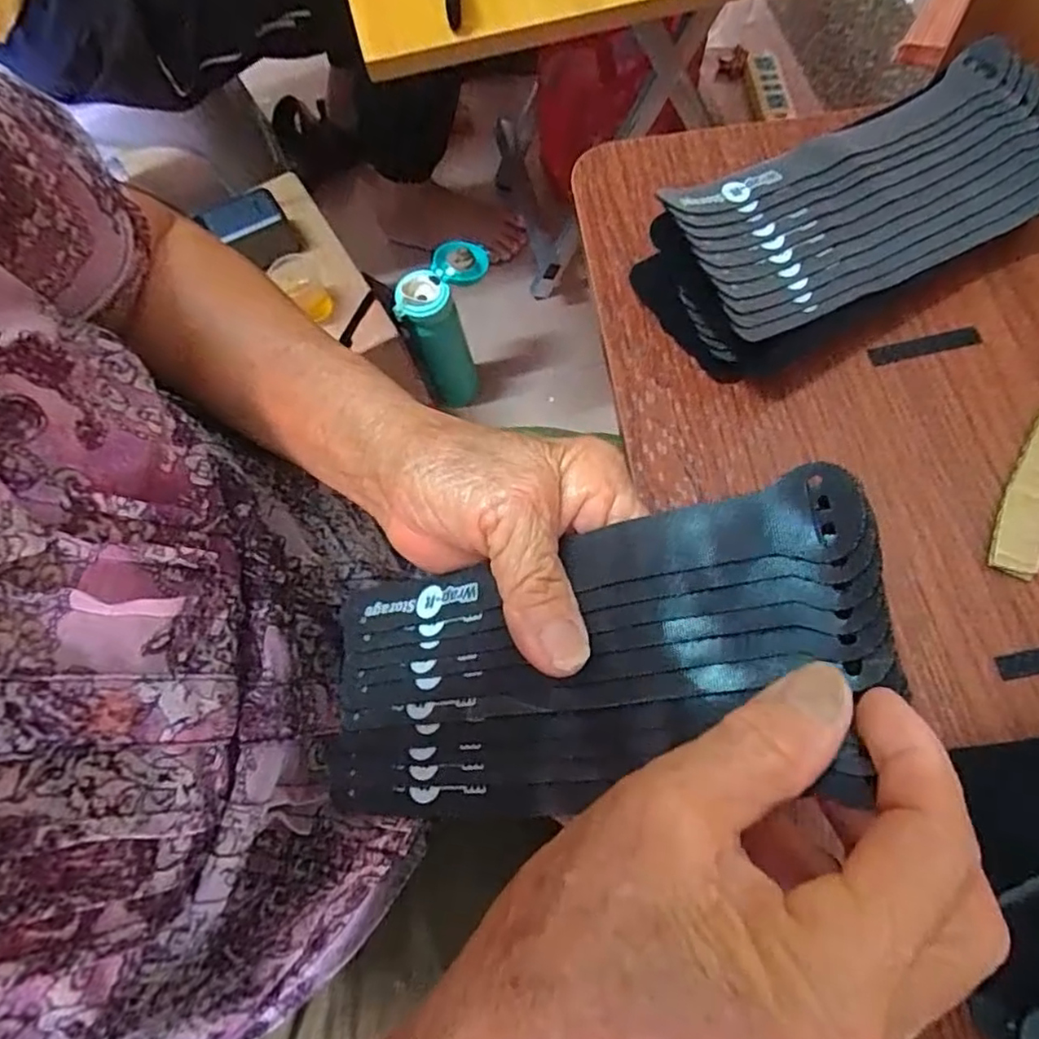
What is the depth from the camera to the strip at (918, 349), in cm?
30.7
